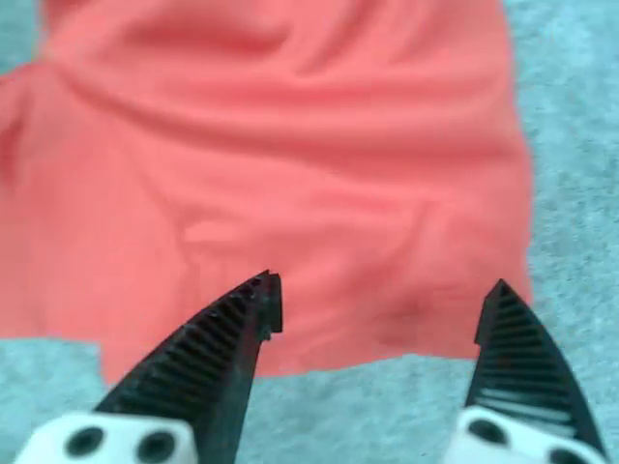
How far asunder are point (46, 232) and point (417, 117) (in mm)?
161

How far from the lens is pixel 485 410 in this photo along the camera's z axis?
0.077m

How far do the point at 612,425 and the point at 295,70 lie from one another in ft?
0.828

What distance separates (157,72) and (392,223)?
0.111m

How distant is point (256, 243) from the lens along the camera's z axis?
0.632 ft

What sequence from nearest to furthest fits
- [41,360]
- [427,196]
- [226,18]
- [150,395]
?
[150,395]
[226,18]
[427,196]
[41,360]

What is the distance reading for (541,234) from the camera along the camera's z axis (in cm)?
19.1

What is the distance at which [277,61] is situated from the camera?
0.534 feet

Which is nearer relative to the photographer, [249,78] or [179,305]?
[249,78]

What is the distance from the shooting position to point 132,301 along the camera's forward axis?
0.203m

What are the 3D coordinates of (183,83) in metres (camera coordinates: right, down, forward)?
(-0.045, -0.053, 0.165)

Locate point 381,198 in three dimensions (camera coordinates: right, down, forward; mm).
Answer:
(33, -11, 184)

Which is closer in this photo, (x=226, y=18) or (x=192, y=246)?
(x=226, y=18)

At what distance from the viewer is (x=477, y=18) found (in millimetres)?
156

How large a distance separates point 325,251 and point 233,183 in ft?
0.165

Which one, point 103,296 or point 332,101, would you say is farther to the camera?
point 103,296

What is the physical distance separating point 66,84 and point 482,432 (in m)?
0.173

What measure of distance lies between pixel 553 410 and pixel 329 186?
11.9cm

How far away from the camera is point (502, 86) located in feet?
0.543

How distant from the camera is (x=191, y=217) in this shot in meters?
0.187

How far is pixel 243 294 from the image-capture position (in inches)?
4.81

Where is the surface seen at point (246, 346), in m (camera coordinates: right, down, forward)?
(-0.014, 0.029, 0.106)

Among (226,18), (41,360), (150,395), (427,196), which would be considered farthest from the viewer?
(41,360)
